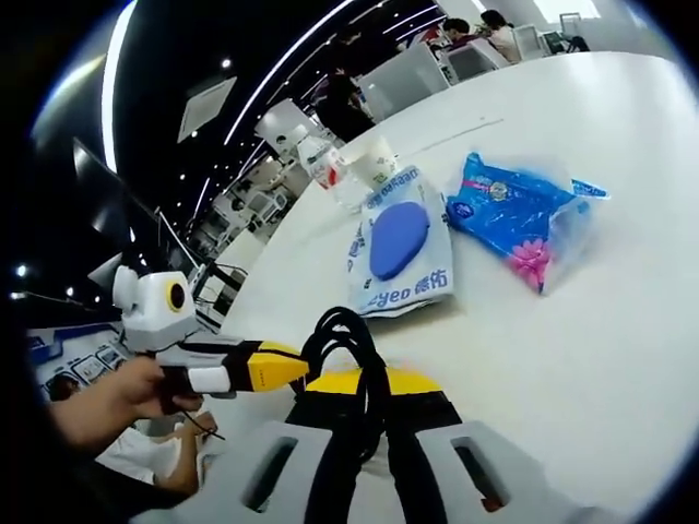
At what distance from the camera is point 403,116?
731mm

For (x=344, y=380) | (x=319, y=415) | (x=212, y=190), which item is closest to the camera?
(x=319, y=415)

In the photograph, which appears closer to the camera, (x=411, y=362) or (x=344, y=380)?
(x=344, y=380)

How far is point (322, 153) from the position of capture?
0.328 meters

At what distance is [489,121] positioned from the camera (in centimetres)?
31.2

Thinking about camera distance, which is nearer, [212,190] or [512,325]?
[512,325]

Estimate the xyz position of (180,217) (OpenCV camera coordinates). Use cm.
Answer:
(-484.3, -125.1, 435.5)

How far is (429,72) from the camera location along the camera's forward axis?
2.372ft

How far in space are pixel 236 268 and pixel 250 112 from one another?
4686 millimetres

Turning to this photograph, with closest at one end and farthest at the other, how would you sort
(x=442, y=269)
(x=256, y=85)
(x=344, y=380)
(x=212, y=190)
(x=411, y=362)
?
(x=344, y=380) → (x=411, y=362) → (x=442, y=269) → (x=256, y=85) → (x=212, y=190)

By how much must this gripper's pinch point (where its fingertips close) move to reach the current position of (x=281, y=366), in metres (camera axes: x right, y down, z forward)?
(-0.075, 0.017, 0.020)

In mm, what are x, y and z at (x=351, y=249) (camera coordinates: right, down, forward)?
(-25, -23, 312)

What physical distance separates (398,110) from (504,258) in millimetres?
1071

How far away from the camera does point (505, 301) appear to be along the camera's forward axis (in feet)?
0.471

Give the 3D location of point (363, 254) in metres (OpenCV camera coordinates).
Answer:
(-0.008, -0.014, 0.289)

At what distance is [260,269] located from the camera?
60.5 centimetres

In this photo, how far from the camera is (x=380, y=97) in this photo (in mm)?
931

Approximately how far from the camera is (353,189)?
0.362 metres

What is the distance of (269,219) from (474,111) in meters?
3.929

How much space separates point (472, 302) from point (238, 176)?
6.261m

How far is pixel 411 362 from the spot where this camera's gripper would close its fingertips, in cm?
4.5

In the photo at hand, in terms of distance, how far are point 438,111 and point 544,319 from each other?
0.618 metres

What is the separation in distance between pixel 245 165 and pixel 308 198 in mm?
5620

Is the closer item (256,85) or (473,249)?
(473,249)

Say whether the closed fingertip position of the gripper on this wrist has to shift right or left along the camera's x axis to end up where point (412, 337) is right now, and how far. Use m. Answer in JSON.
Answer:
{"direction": "right", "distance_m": 0.023}

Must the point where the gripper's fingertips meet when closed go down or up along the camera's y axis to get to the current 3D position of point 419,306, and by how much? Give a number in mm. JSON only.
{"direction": "up", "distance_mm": 24}

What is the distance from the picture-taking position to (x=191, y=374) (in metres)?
0.112
